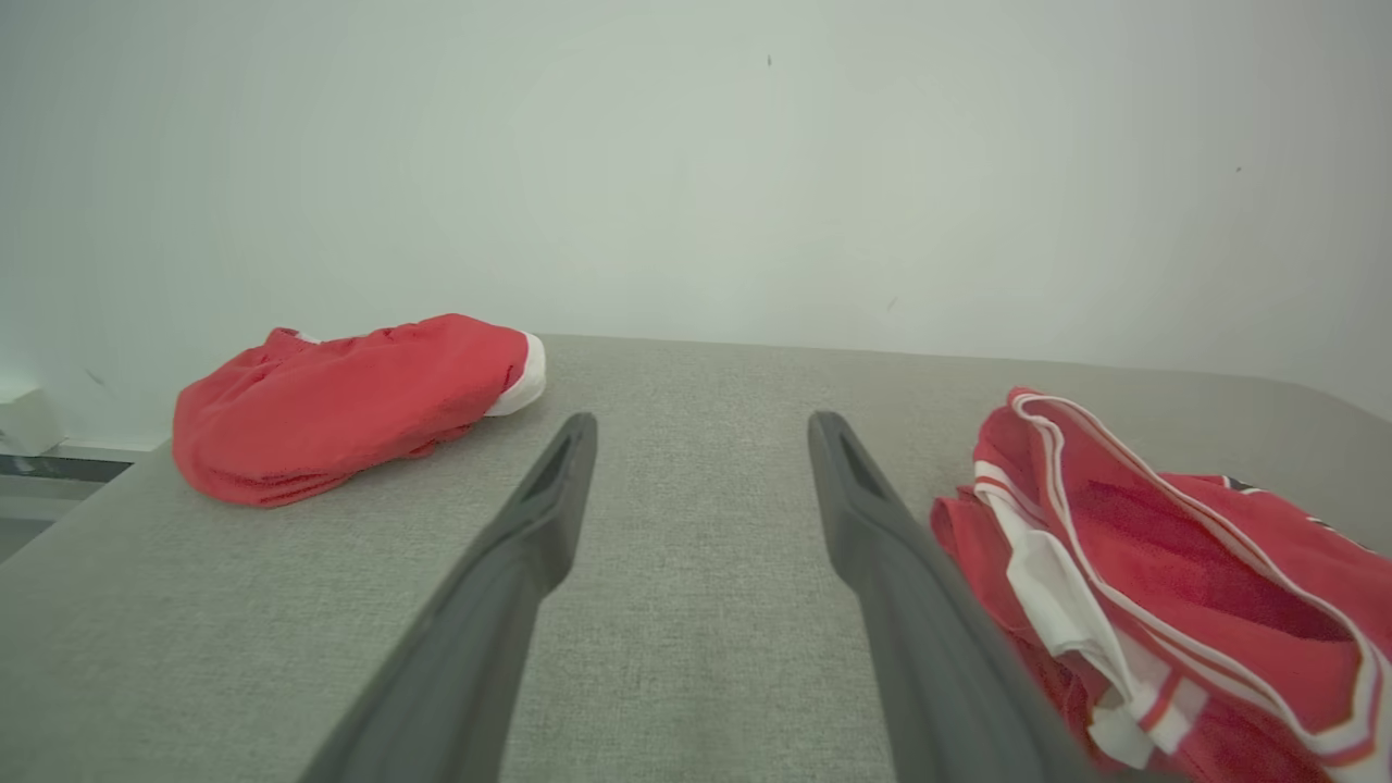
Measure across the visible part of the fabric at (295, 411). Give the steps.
Actual size: about 19.7 cm
Edge pixels: (174, 454), (521, 332)
Size in pixels = sqrt((521 - 174)^2 + (454 - 332)^2) = 368 px
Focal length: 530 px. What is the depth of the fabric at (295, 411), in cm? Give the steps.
Distance = focal length * actual size / size in pixels = 530 * 19.7 / 368 = 28.4 cm
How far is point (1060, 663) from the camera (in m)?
0.197
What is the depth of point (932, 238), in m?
0.619
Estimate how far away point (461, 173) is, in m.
0.574
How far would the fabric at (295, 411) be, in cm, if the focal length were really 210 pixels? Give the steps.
Distance = focal length * actual size / size in pixels = 210 * 19.7 / 368 = 11.2 cm
